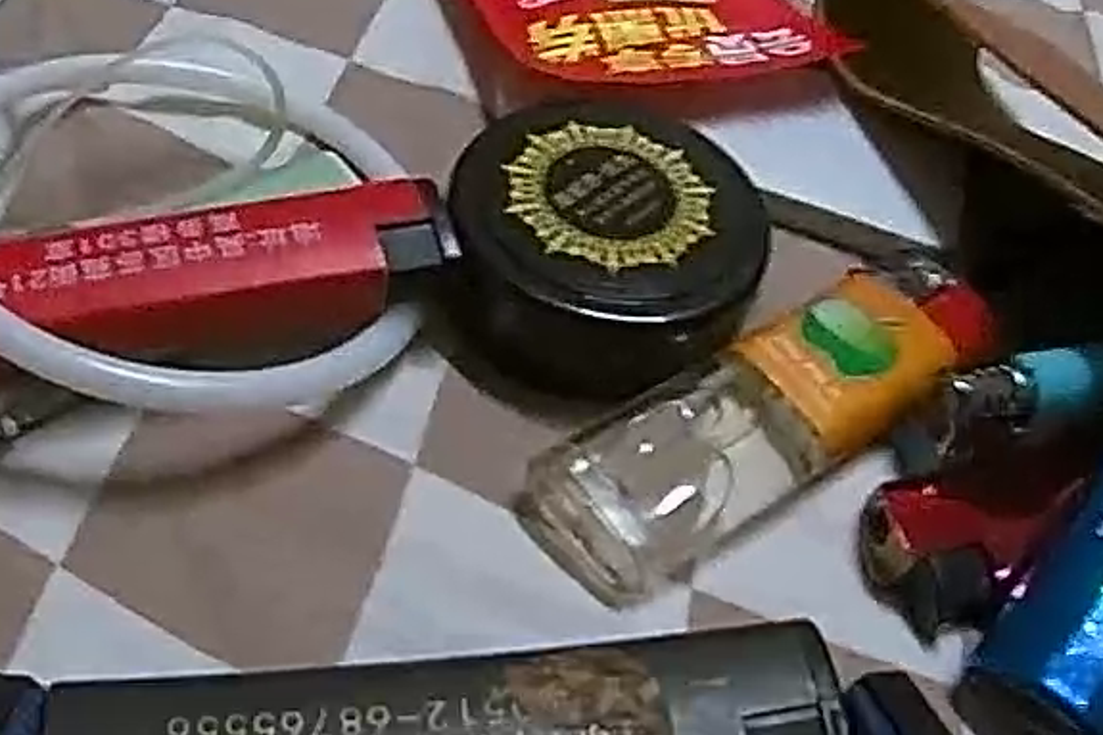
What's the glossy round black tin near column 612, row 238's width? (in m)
roughly 0.045 meters

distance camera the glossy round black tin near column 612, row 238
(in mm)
Around 165 millimeters.

